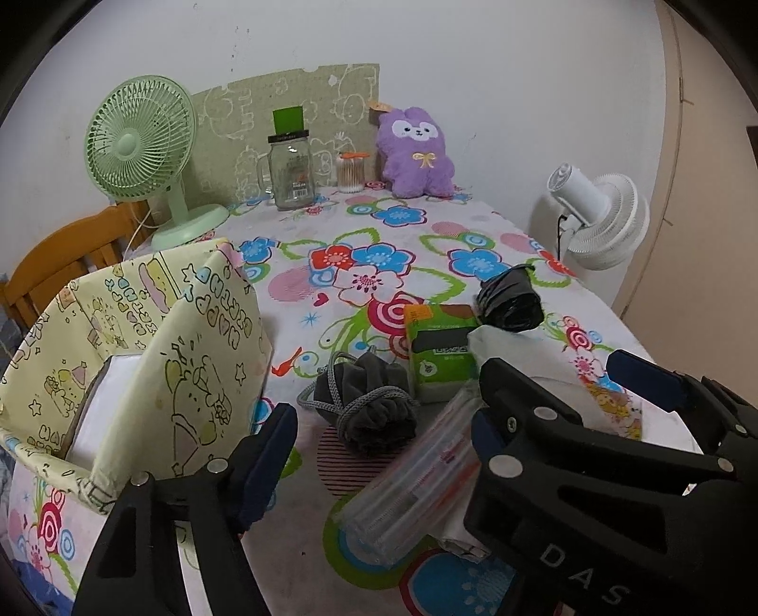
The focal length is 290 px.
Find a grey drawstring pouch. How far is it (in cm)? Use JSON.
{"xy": [361, 396], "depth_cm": 14.5}
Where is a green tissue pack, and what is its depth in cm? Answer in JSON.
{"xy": [443, 364], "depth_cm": 17.3}
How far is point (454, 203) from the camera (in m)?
0.47
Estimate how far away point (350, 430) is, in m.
0.14
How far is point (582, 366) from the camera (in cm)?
19.6
